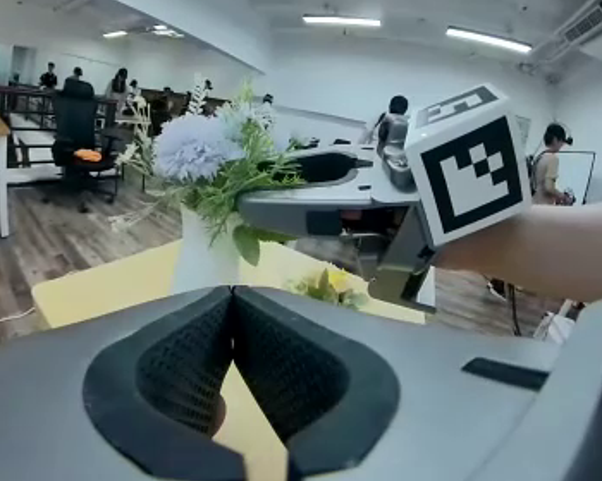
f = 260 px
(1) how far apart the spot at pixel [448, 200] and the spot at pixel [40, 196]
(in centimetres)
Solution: 299 cm
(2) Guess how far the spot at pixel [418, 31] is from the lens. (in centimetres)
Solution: 396 cm
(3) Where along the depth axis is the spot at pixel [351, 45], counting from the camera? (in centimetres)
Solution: 457 cm
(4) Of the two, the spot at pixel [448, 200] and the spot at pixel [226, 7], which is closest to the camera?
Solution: the spot at pixel [448, 200]
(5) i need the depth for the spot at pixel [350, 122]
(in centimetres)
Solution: 513 cm
